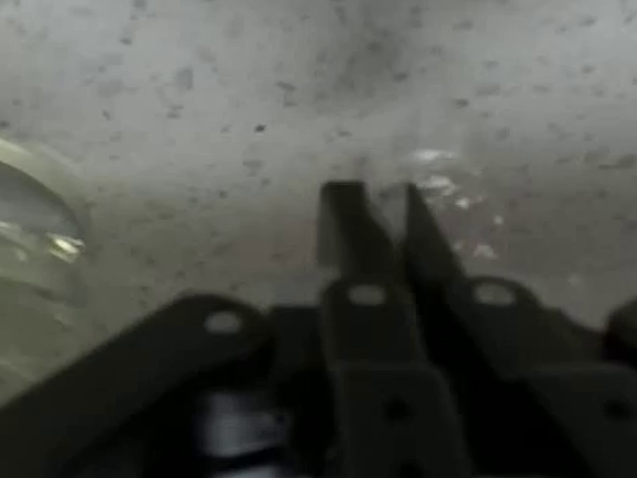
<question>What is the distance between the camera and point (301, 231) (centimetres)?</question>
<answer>22.1 cm</answer>
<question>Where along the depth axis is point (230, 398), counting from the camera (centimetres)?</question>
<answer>12.0 cm</answer>
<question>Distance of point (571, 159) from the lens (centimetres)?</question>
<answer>20.3 cm</answer>
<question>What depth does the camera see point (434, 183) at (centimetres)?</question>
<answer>20.7 cm</answer>
